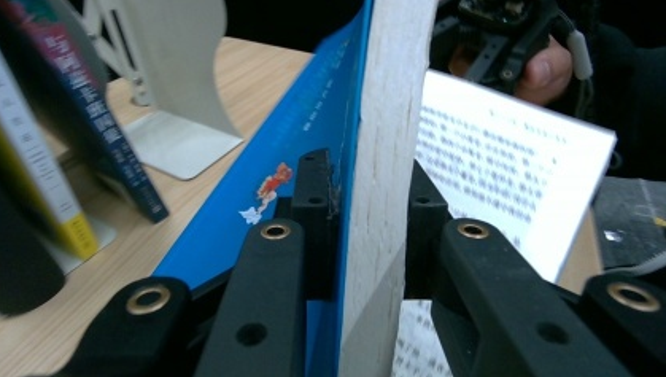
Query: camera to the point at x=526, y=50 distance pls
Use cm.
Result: ~21.9 cm
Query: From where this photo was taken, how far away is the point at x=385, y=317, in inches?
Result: ~3.1 in
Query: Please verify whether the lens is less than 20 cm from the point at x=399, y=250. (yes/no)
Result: yes
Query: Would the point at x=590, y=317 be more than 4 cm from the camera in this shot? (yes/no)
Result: yes
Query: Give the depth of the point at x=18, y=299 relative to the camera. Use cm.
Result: ~21.2 cm
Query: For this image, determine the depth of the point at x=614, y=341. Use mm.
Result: ~56 mm
